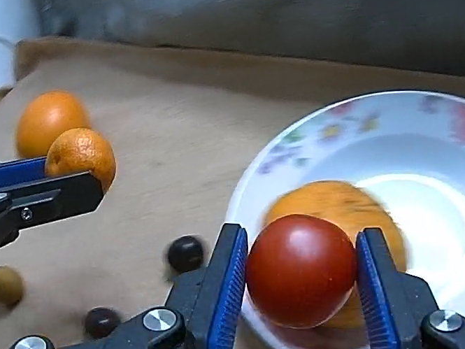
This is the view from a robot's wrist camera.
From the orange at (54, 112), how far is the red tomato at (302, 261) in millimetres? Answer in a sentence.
It's about 289 mm.
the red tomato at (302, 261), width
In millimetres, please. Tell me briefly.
Something like 29 mm.
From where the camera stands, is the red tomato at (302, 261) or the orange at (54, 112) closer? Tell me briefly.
Going with the red tomato.
